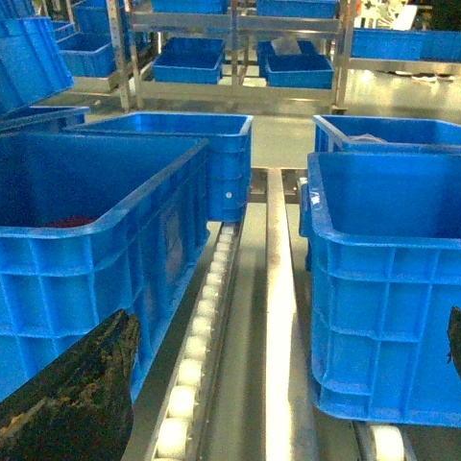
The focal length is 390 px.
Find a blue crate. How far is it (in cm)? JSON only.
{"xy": [35, 285], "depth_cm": 24.8}
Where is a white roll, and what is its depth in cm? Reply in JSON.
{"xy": [174, 432], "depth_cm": 31.8}
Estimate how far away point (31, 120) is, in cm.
80.3
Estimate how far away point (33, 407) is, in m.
0.067
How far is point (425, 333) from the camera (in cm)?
27.2
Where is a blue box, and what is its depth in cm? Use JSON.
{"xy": [15, 52], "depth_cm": 79.8}
